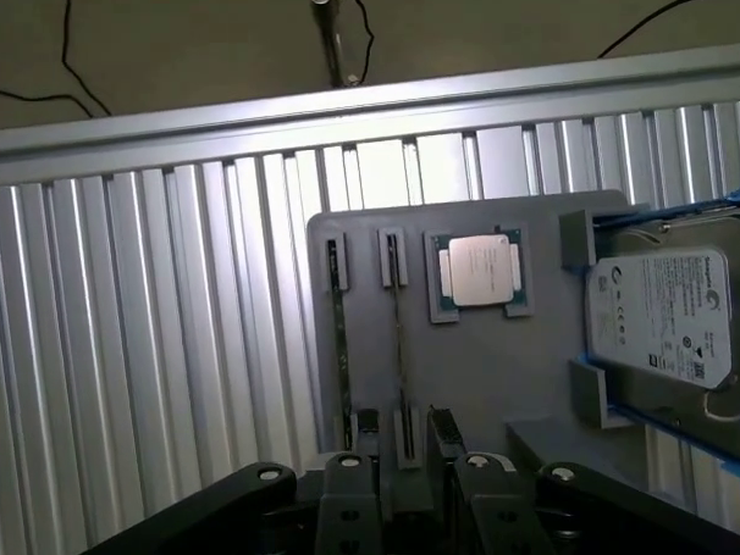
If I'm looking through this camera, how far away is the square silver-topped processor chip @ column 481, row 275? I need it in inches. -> ~11.6 inches
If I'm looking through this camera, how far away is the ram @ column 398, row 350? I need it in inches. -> ~12.0 inches
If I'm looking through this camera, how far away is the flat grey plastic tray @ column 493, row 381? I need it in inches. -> ~12.1 inches
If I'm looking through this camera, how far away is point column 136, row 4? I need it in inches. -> ~43.9 inches
